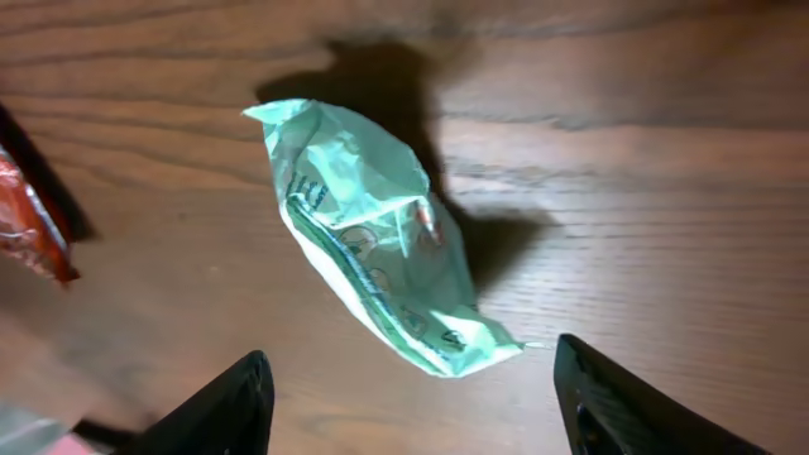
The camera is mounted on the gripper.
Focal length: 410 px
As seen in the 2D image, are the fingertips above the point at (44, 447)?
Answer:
yes
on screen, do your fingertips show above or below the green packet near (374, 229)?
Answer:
below
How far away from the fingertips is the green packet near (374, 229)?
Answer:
4.7 centimetres
